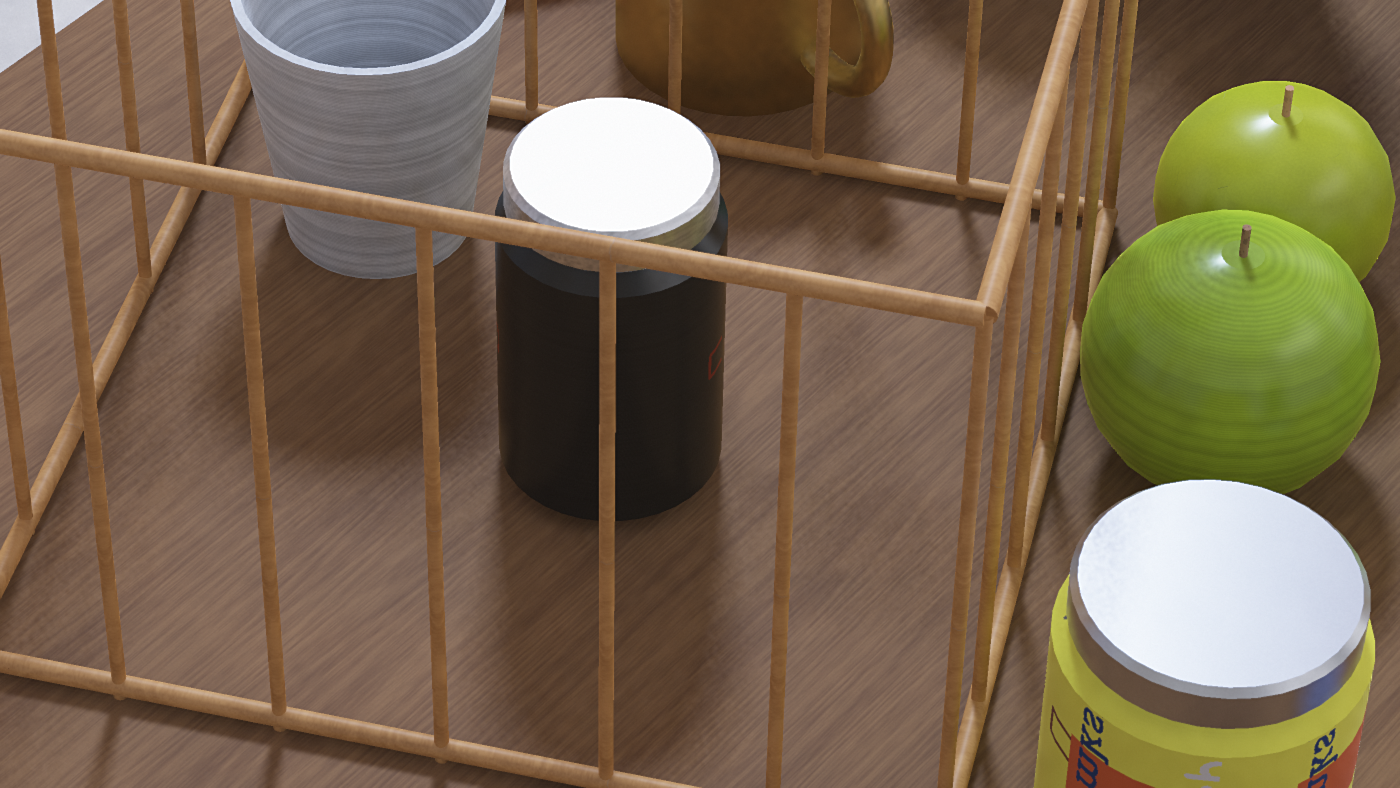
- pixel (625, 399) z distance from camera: 121 centimeters.
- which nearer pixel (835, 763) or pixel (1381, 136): Pixel (835, 763).
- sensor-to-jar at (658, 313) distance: 119 centimeters.
